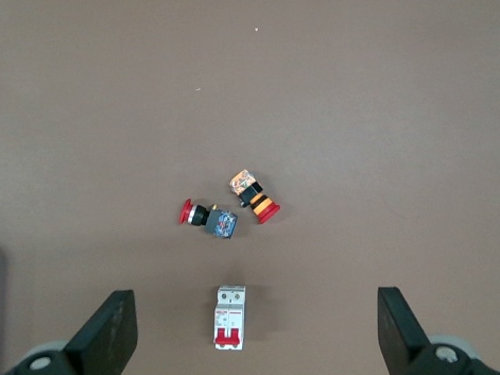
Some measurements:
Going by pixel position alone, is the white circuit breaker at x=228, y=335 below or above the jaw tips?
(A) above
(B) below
B

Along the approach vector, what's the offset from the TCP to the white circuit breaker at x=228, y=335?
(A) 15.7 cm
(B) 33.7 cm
B

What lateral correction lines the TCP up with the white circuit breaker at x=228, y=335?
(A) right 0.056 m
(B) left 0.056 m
B

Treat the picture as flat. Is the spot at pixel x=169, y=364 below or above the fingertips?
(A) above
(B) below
B

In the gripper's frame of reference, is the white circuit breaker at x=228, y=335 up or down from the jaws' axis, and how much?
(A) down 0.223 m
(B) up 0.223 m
A

